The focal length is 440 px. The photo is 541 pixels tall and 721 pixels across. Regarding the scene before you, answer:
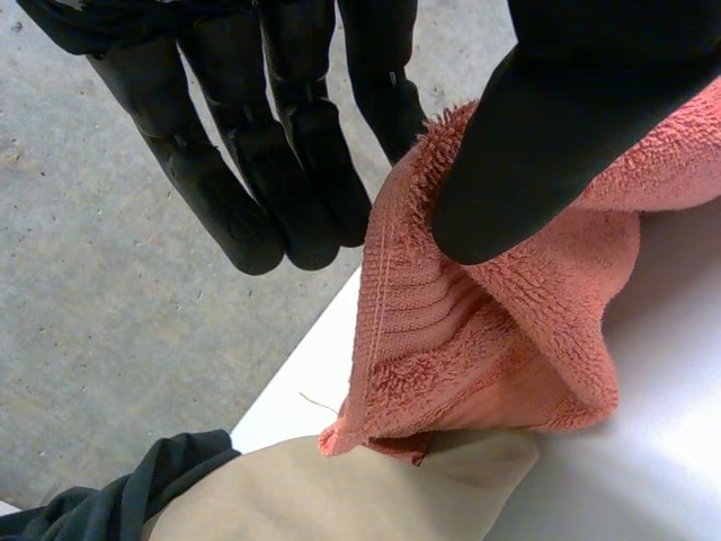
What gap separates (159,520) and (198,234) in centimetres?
40.7

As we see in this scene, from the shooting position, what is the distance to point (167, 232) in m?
0.558

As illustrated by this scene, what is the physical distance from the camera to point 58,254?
51.7cm

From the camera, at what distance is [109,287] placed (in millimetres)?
542

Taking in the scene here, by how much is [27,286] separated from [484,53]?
73.2 cm

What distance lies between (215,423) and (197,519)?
422mm

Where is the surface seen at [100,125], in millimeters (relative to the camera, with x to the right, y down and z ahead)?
(-309, -176, 520)

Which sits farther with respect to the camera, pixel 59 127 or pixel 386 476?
pixel 59 127

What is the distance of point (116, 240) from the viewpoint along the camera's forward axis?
538 millimetres

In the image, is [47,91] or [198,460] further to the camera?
[47,91]

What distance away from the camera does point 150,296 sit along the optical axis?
1.838 feet

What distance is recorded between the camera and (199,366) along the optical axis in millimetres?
594

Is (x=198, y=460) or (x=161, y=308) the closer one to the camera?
(x=198, y=460)

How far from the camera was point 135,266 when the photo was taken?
54.9 cm

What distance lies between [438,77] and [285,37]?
64.0 centimetres

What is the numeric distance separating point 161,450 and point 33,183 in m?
0.402

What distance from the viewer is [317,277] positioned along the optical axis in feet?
2.085

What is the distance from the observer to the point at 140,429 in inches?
22.60

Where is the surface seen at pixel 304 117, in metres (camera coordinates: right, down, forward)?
(-0.017, -0.046, 0.129)

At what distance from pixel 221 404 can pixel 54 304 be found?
24.0 centimetres

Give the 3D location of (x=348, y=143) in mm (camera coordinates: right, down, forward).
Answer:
(-19, -191, 646)
